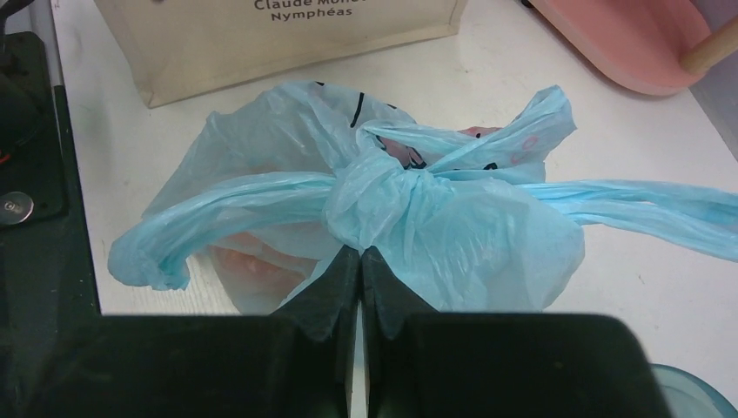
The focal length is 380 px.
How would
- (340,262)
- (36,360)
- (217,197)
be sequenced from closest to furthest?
(340,262)
(217,197)
(36,360)

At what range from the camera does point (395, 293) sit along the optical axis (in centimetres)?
9.5

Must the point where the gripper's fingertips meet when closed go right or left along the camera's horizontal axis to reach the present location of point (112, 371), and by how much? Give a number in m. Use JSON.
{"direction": "left", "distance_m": 0.018}

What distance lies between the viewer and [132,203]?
1.134 feet

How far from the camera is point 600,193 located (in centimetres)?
14.2

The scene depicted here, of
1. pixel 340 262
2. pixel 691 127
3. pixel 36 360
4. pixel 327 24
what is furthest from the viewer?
pixel 691 127

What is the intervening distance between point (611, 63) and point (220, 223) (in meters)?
0.481

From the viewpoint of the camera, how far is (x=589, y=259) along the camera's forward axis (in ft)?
1.268

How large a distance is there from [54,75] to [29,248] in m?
0.178

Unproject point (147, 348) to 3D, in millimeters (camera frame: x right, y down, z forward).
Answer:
(-18, 12, 32)

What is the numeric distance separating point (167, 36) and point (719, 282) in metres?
0.599

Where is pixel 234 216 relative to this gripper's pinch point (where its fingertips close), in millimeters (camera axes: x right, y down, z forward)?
(-51, -15, 7)

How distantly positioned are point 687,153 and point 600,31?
180 millimetres

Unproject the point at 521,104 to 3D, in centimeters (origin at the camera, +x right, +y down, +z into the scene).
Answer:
(18.1, -12.1, 43.7)

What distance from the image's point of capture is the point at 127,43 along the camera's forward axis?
0.313 metres

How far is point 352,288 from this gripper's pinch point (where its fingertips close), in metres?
0.048

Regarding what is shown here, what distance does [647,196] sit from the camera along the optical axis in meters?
0.137

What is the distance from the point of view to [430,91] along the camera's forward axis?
427 mm

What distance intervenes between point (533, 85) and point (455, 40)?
0.355ft

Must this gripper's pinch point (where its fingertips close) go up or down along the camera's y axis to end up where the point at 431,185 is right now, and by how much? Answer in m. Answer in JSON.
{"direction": "up", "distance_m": 0.027}

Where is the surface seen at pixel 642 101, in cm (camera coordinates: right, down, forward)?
(34.2, -13.2, 46.1)

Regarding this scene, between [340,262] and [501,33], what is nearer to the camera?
[340,262]

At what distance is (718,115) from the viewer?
47.6cm

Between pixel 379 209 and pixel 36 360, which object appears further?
pixel 36 360

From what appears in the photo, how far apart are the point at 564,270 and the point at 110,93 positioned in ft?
1.410

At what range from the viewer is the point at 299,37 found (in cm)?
39.3

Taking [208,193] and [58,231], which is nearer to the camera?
[208,193]
